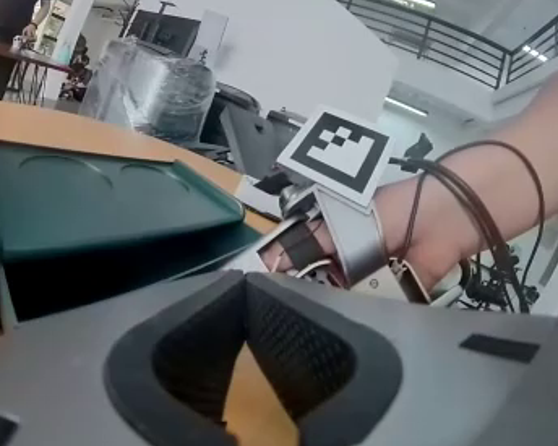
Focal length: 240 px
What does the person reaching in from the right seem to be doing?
They seem to be operating a hand-held device with a square marker on it, next to a dark green container.
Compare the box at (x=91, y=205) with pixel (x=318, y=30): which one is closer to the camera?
the box at (x=91, y=205)
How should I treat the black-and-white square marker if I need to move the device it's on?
Hold the device by its body and keep the marker's printed face clean, flat and uncovered.
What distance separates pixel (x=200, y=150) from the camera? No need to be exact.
1.1 metres
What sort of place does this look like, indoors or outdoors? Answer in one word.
Indoors
